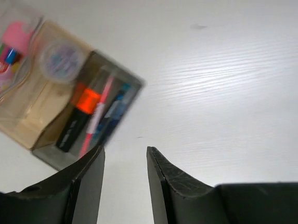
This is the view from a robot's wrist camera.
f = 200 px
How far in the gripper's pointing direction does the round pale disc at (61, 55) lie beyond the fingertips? about 167mm
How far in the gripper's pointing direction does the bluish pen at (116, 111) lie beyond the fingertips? about 137mm
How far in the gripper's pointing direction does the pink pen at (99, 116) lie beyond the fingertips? about 130mm
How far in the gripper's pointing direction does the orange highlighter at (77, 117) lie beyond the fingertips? about 127mm
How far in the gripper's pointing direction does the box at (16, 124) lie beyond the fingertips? about 121mm
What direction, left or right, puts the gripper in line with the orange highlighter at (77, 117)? left
